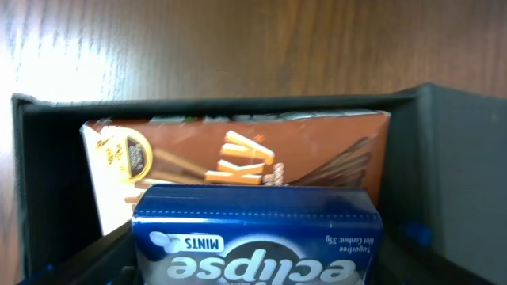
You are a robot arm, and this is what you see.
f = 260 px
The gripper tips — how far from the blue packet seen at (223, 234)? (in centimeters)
2.3 centimeters

